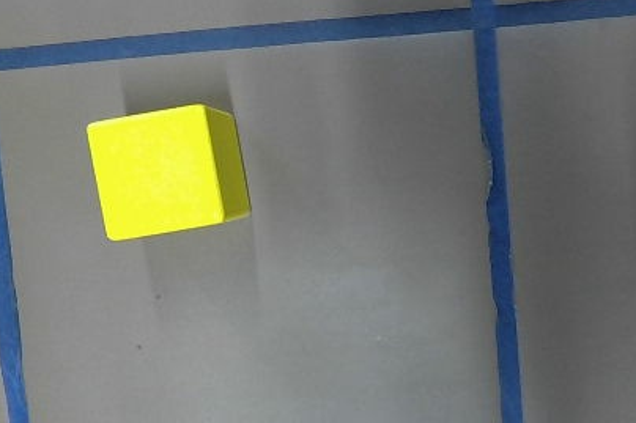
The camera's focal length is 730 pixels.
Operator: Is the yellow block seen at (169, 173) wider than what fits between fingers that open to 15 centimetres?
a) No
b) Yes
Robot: a) No
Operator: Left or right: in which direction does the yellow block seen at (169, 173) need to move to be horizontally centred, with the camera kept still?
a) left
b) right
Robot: b) right
